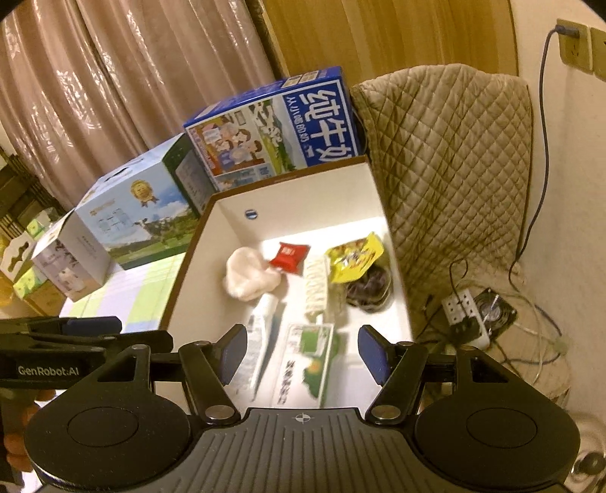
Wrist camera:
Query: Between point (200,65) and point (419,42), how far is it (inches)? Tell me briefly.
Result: ~43 inches
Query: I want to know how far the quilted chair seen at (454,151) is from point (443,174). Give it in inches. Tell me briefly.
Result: Straight line: 2 inches.
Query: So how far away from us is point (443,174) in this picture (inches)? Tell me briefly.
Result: Roughly 20 inches.
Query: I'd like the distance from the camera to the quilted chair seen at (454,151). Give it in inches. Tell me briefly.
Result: Close to 19 inches.
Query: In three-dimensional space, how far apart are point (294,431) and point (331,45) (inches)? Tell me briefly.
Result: Straight line: 21 inches.
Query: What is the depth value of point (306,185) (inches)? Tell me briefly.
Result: Close to 16 inches.
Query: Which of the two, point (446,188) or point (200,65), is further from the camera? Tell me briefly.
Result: That would be point (200,65).
